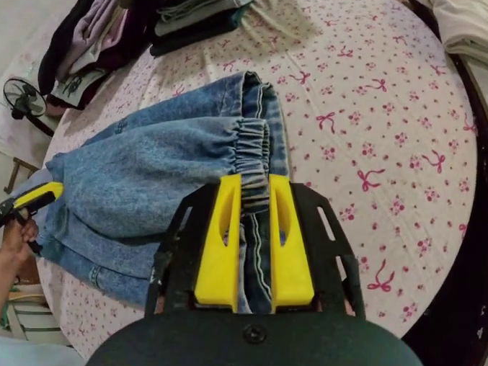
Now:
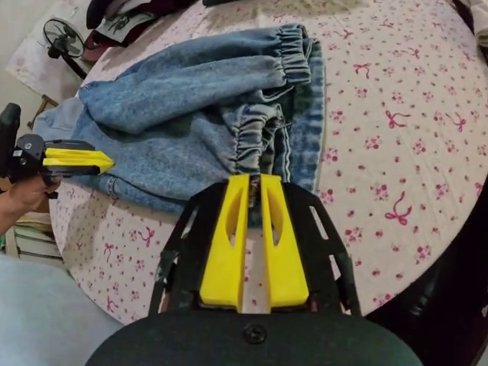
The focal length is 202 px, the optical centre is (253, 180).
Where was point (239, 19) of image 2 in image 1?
[189, 72]
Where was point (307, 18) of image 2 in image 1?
[259, 62]
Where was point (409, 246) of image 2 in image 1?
[395, 309]
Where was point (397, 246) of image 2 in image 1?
[382, 311]
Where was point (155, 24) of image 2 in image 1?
[107, 80]
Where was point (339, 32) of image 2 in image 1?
[296, 76]
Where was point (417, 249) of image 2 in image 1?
[403, 309]
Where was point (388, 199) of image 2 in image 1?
[370, 270]
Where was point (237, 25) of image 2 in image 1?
[187, 80]
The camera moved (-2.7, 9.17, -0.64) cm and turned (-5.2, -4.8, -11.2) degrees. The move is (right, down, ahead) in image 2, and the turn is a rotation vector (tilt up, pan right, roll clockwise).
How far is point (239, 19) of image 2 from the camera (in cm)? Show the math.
Same point in image 1: (189, 72)
Lens distortion: too large to triangulate
Depth ≈ 43.0 cm
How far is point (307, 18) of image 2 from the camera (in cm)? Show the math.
Same point in image 1: (259, 62)
Lens distortion: too large to triangulate
Depth ≈ 35.3 cm
